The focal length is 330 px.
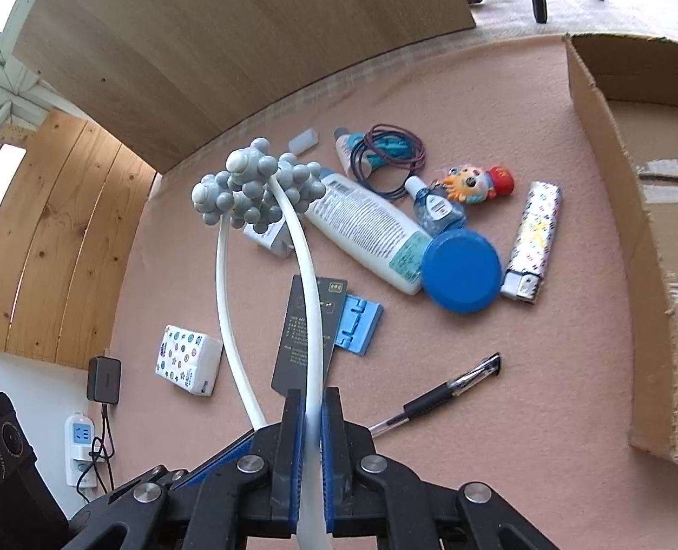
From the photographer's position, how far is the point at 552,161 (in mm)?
194

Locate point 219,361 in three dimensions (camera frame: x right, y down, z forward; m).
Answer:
(-0.109, 0.078, 0.285)

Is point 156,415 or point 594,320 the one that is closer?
point 594,320

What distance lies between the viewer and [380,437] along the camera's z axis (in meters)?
0.19

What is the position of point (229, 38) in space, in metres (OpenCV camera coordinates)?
(-0.125, -0.298, 0.320)

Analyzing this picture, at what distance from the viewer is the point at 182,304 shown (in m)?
0.35

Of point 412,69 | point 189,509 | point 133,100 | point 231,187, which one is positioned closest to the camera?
point 189,509

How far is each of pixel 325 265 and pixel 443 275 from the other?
4.12 inches

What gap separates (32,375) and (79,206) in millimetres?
297

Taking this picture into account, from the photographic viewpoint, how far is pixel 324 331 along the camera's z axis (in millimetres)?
236

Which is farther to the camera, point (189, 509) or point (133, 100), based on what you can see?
point (133, 100)

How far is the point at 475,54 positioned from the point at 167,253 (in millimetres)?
442

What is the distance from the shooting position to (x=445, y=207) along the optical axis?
0.685 ft

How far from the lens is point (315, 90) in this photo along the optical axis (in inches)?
14.53

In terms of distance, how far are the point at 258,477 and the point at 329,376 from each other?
160mm

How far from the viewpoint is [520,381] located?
0.16 meters

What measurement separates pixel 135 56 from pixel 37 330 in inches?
16.85

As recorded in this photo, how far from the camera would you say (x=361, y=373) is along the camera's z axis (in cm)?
21.6

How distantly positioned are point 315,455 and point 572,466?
0.484ft

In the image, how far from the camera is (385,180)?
0.859 feet

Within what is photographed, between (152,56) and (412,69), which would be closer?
(412,69)

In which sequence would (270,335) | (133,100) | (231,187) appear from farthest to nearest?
(133,100), (270,335), (231,187)

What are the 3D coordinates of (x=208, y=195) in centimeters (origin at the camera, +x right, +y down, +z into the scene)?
(-5.7, -3.7, 13.9)
